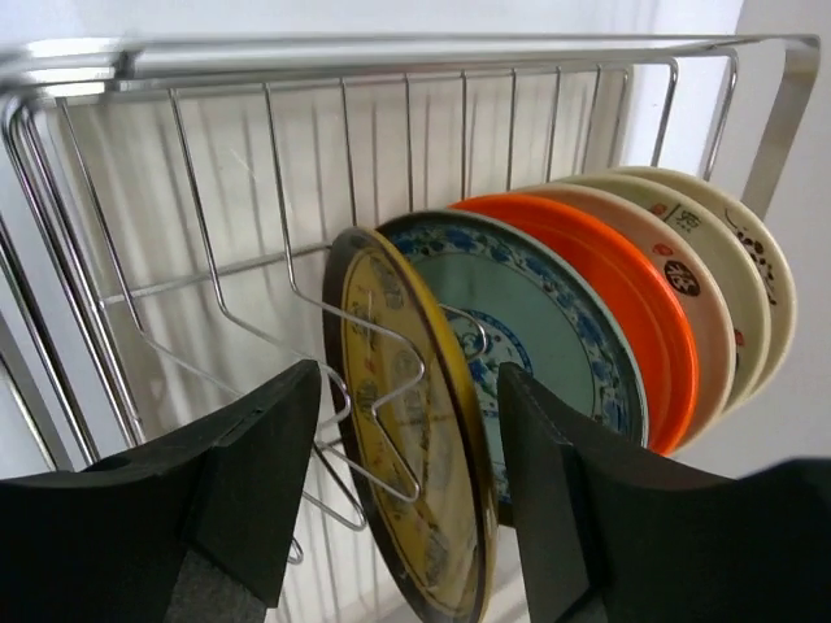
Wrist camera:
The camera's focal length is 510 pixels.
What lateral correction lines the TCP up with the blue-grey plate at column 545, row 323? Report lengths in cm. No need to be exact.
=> Should be 5 centimetres to the right.
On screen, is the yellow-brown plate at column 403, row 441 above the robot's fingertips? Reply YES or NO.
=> NO.
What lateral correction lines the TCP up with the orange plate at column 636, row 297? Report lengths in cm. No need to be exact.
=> Should be 9 centimetres to the right.
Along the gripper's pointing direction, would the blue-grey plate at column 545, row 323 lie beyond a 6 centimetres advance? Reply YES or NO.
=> NO
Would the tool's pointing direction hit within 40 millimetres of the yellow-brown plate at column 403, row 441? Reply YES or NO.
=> NO
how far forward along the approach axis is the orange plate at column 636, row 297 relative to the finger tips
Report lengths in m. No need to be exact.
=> Estimated 0.05 metres.
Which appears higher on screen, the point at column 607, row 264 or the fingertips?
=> In the image, the point at column 607, row 264 appears higher than the fingertips.
